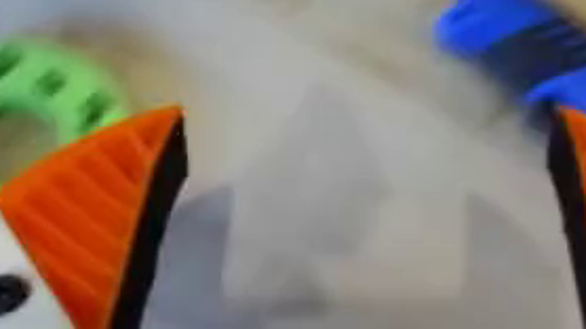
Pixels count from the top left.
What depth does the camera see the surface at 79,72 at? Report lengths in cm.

Approx. 30.4 centimetres

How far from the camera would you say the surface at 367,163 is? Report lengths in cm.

Approx. 33.1 centimetres

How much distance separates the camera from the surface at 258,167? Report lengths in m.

Approx. 0.325 metres

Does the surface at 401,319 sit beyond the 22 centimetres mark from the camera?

Yes

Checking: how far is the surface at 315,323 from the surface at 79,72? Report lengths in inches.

Approx. 5.3 inches

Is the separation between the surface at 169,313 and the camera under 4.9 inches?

No

